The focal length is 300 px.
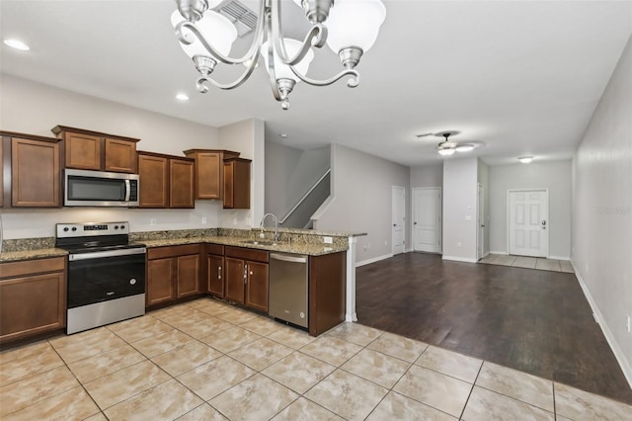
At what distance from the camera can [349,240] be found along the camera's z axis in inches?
137

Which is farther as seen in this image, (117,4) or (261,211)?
(261,211)

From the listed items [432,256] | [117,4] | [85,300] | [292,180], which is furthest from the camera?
[432,256]

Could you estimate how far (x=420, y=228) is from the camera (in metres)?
9.23

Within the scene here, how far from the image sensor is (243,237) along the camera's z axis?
4.62 meters

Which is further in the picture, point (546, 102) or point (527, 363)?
point (546, 102)

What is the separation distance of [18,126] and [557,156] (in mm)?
9841

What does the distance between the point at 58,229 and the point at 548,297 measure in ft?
21.6

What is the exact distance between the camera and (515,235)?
849cm

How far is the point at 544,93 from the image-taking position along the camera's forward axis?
3449mm

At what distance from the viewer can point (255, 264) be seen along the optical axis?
3.66 m

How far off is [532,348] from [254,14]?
379cm

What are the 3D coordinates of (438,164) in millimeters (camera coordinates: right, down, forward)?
(3576, -1336, 8664)

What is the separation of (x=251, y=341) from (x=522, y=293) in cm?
433

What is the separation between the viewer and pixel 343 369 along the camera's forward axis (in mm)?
2484

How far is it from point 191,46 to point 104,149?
8.01 ft

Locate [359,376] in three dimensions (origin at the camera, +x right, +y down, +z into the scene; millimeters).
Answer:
(352, 1323, 2383)

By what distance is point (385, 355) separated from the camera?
8.91ft

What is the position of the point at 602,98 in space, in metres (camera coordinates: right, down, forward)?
(3.33, -1.30, 3.45)

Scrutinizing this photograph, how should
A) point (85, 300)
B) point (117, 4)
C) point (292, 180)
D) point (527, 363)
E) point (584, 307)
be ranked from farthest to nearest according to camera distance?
point (292, 180) > point (584, 307) > point (85, 300) > point (527, 363) > point (117, 4)

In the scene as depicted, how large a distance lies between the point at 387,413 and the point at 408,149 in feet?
18.6

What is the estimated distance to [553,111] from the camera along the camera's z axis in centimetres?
404

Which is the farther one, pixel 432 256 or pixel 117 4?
pixel 432 256
